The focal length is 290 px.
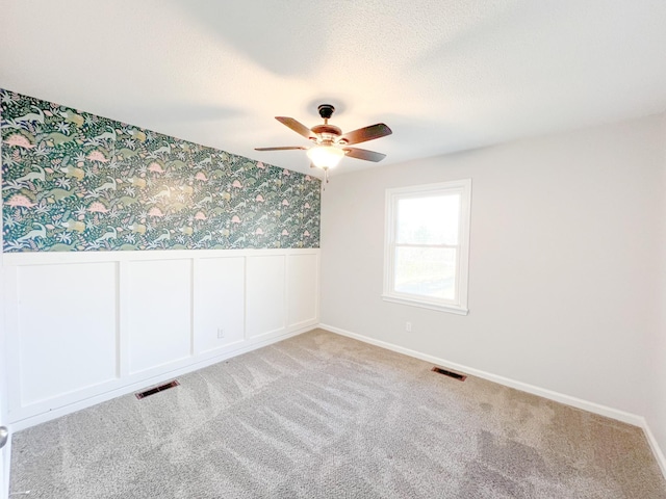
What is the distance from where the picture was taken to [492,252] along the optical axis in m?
3.04

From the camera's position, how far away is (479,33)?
4.74ft

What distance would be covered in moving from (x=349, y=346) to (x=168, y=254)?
2.49 metres

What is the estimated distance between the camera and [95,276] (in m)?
2.48

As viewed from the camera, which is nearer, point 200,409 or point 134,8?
point 134,8

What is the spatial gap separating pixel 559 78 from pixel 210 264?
345 centimetres

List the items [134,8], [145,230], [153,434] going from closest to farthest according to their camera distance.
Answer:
1. [134,8]
2. [153,434]
3. [145,230]

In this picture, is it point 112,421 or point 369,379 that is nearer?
point 112,421

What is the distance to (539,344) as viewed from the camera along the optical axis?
2.77 m

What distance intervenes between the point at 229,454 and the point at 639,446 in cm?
294

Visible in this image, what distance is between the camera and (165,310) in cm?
295

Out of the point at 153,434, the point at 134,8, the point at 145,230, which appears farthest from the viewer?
the point at 145,230

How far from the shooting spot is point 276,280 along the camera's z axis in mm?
4035

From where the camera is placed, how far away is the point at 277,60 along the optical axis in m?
1.68

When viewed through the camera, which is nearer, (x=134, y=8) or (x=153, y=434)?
(x=134, y=8)

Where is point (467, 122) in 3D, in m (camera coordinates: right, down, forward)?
(1.16, -1.10, 2.47)

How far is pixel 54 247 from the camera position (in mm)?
2275

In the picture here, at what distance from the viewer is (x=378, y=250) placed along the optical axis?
398 cm

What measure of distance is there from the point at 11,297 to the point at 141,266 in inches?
33.6

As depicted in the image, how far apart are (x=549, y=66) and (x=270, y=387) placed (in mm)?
3281

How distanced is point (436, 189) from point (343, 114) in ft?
5.36

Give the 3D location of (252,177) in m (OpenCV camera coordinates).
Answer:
(-1.04, -0.93, 3.69)

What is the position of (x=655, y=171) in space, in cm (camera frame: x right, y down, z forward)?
(252, -62, 224)
